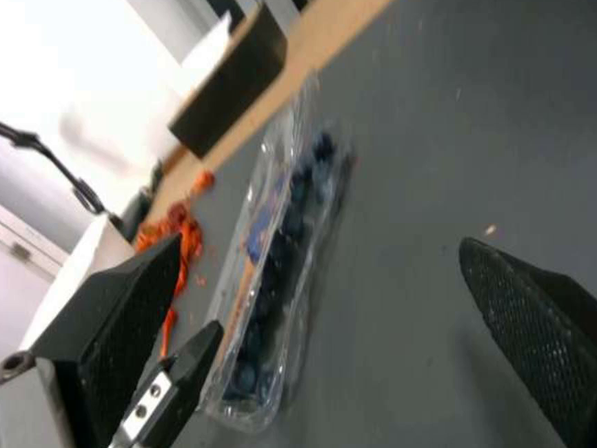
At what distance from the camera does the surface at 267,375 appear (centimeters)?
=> The camera is 24 cm from the surface at 267,375.
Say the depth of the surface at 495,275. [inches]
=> It's 4 in away.
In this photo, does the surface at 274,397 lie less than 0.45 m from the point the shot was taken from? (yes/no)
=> Yes
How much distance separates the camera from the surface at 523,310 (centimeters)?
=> It's roughly 9 cm from the lens.
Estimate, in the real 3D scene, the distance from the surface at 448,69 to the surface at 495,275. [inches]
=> 8 in or so.
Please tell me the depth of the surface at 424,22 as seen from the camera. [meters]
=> 0.32 m from the camera.
